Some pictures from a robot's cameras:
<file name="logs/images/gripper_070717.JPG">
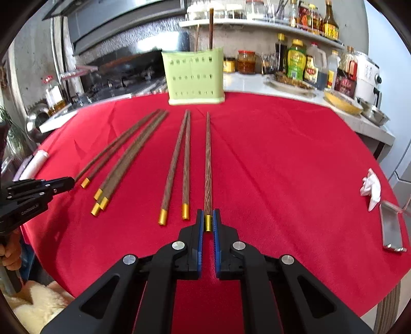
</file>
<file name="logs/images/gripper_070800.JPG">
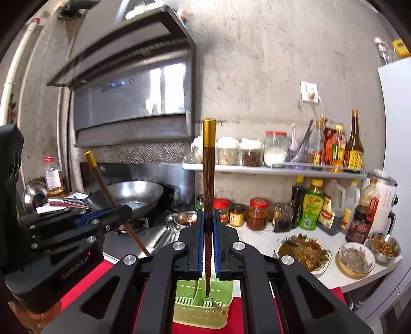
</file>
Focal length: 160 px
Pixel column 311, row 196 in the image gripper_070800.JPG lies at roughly 22.7 inches from the camera.
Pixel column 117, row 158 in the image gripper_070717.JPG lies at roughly 8.7 inches from the camera.
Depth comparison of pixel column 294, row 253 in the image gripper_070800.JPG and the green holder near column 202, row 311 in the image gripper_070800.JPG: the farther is pixel column 294, row 253 in the image gripper_070800.JPG.
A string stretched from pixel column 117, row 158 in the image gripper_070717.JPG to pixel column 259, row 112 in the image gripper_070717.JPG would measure 11.3 inches.
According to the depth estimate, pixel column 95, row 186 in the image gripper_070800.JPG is 36.6 inches from the camera.
